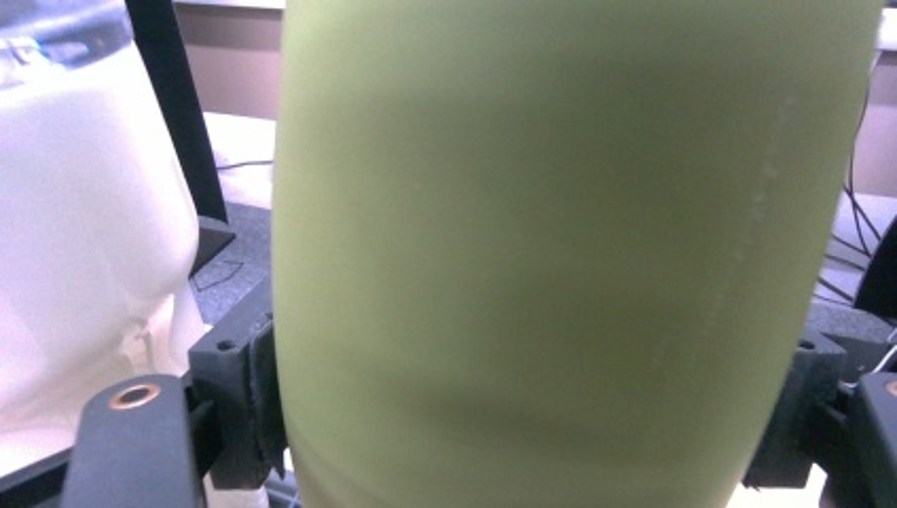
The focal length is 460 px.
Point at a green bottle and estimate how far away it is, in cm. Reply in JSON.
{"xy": [561, 161], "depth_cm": 4.4}
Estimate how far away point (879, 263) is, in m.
1.04
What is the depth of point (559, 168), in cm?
4.4
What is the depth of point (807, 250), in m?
0.05
